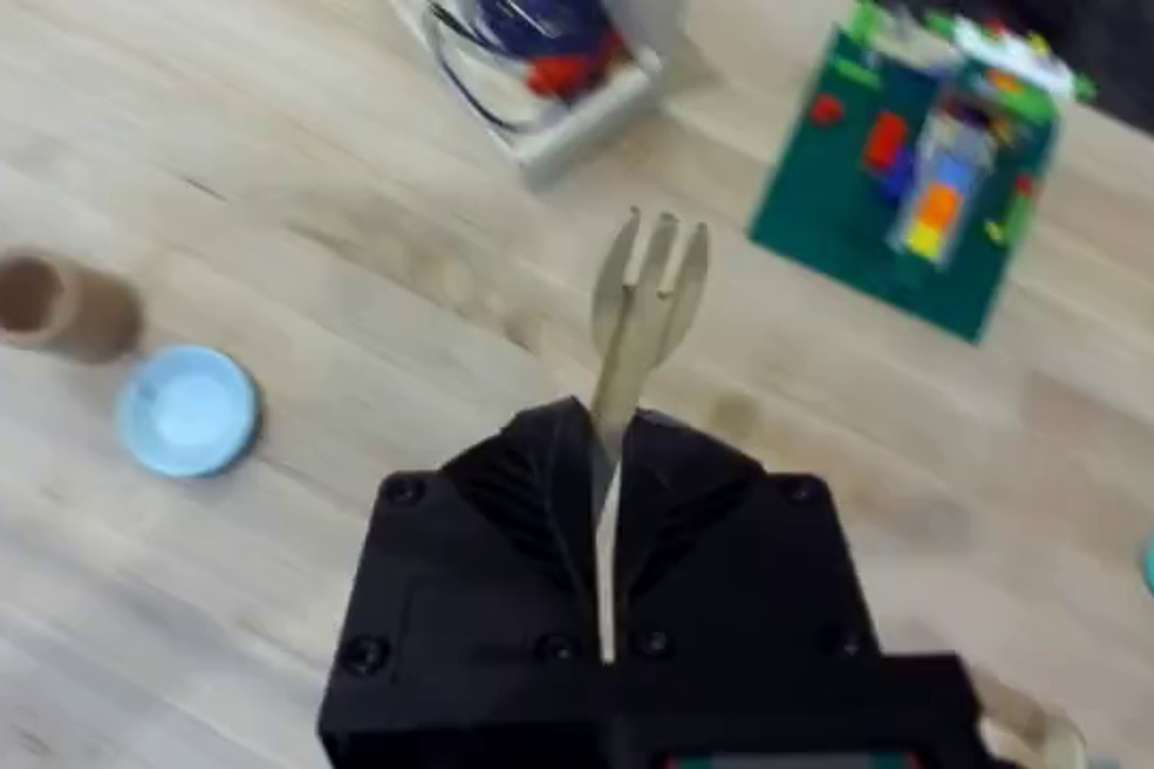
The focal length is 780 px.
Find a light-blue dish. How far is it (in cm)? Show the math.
Location: (189, 413)
Edge pixels: (116, 412), (259, 412)
Apparent size = 259 - 116 = 143 px
Actual size ≈ 8.6 cm
Distance = focal length × actual size / apparent size = 780 × 8.6 / 143 = 46.9 cm
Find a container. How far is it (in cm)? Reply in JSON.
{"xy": [33, 302], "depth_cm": 46.3}
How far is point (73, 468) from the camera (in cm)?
47.7
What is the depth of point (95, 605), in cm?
46.6
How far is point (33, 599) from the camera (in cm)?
46.5
